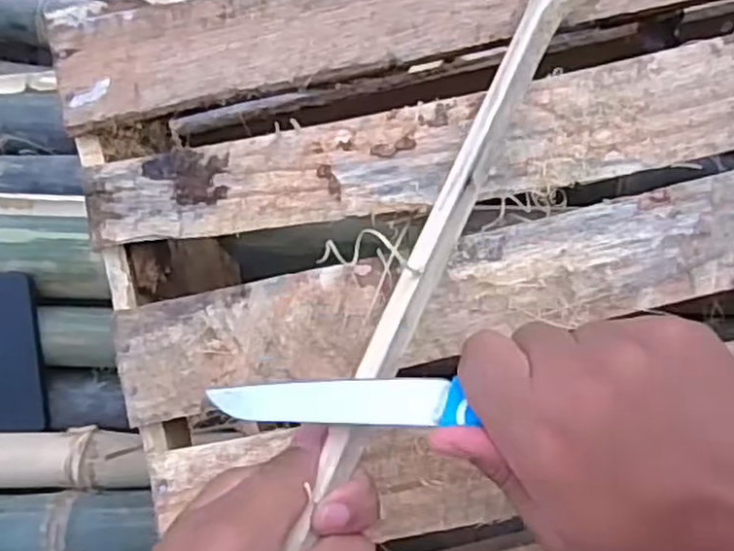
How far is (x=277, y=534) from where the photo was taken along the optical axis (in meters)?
0.257

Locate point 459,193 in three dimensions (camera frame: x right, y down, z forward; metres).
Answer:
(0.040, -0.035, 0.320)

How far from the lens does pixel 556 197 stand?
0.366 meters

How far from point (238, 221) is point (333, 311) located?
0.215ft

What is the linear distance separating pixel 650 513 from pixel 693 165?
0.626 feet

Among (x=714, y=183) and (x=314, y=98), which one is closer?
(x=714, y=183)

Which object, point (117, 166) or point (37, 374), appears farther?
point (37, 374)

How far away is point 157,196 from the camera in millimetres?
366

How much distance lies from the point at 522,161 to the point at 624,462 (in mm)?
172

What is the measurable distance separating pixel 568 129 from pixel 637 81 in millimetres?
43

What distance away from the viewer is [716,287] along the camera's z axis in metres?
0.360

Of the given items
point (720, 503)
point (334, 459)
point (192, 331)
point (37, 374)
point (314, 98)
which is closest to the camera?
point (720, 503)

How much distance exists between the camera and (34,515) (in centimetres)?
66.0

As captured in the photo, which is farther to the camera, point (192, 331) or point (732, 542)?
point (192, 331)

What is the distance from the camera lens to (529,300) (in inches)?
14.06

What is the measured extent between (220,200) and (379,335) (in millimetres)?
120

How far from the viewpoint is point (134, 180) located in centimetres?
36.6

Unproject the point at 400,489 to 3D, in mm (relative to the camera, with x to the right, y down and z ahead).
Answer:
(15, 100, 345)

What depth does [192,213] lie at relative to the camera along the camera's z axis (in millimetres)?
366

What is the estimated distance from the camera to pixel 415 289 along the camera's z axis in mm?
306

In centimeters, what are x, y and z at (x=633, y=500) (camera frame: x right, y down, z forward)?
(8.8, 7.4, 24.5)

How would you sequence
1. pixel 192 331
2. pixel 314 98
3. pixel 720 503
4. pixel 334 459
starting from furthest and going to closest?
1. pixel 314 98
2. pixel 192 331
3. pixel 334 459
4. pixel 720 503
